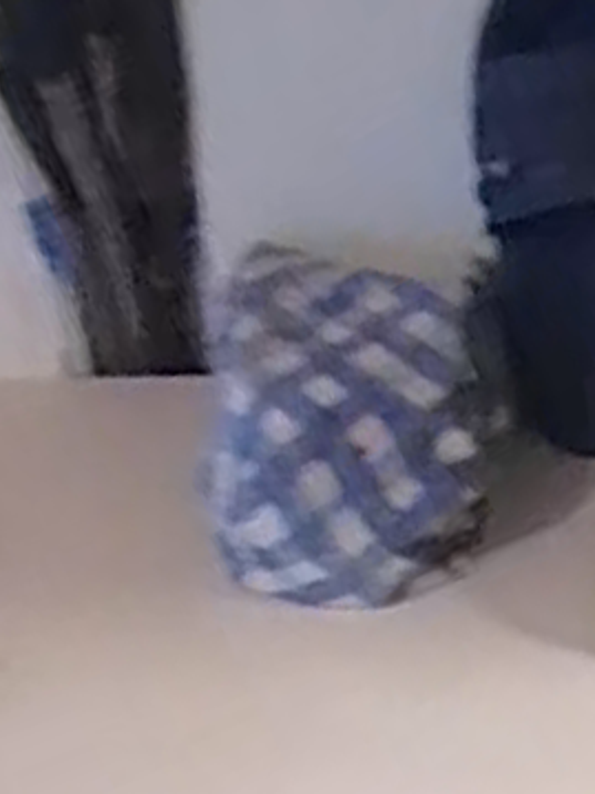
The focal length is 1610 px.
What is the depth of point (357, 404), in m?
0.858
